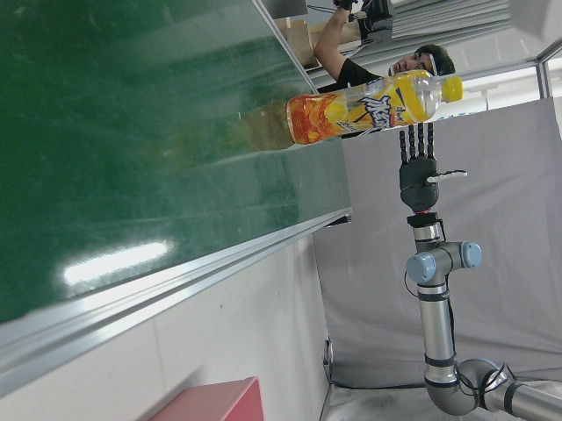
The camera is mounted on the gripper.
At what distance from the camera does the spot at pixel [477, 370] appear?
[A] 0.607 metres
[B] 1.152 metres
B

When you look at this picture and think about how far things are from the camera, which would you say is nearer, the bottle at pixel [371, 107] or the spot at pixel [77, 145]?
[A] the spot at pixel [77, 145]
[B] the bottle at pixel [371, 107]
A

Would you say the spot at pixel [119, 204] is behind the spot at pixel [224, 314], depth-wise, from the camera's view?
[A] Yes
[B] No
B

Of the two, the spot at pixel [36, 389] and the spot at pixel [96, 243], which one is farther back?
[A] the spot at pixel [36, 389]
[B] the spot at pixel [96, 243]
A

